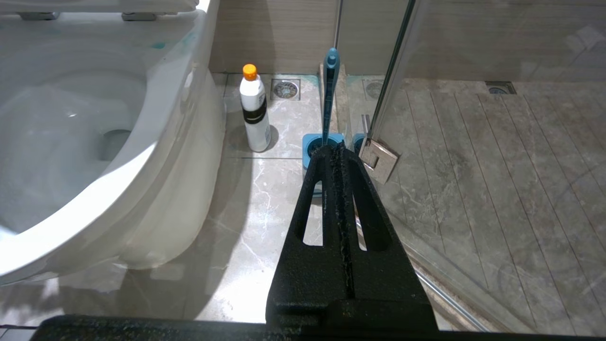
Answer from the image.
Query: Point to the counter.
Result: No counter visible.
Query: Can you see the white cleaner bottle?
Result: Yes.
